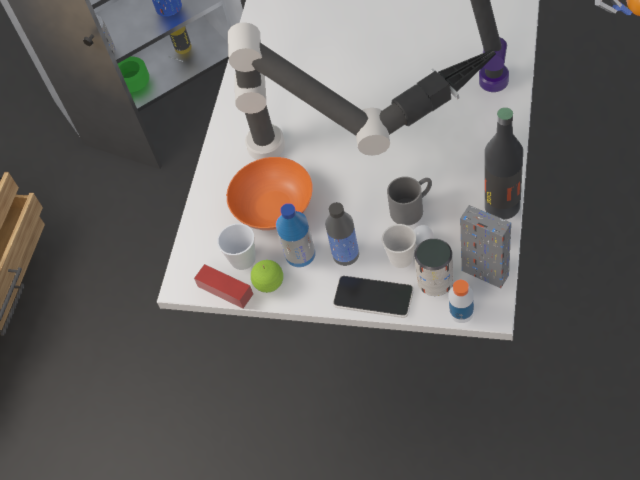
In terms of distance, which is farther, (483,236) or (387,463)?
(387,463)

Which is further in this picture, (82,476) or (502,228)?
(82,476)

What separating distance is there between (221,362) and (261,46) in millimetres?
1004

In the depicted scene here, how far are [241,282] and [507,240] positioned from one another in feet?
1.810

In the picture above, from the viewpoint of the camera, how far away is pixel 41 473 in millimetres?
2577

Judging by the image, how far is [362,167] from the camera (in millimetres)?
2217

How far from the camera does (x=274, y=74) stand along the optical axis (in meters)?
2.005

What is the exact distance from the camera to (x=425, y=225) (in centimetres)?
206.7

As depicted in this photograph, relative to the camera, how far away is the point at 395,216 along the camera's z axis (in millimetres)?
2102

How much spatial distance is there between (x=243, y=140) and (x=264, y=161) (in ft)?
0.436

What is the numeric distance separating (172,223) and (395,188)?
1044 millimetres

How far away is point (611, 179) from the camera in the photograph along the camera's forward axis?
2836 mm

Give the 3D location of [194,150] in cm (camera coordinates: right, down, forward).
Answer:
(-39.3, -28.1, 310.5)

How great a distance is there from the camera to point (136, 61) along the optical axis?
3.263 metres

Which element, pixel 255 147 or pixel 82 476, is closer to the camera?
pixel 255 147

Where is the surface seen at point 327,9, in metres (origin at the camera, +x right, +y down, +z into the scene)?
(0.019, -0.583, 2.506)

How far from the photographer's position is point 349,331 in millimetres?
2682
